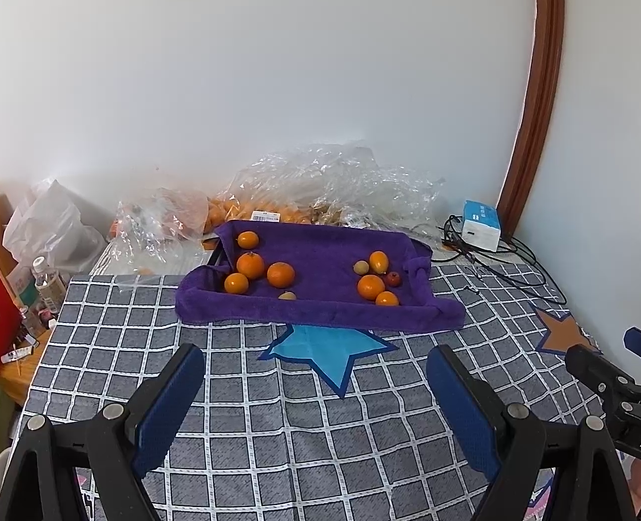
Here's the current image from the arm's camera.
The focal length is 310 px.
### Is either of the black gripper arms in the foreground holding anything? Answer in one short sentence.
No, the gripper arms in the foreground aren't holding anything.

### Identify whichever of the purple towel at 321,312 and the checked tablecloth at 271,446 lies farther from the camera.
Farther: the purple towel

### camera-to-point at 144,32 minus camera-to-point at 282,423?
Around 120 mm, I think.

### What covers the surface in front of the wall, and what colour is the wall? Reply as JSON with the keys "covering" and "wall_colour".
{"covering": "patterned cloth", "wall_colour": "white"}

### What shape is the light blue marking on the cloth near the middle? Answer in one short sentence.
It is a star with a dark blue outline.

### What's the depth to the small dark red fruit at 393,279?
Somewhere near 467 mm.

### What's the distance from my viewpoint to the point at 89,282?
Roughly 383 mm from the viewpoint.

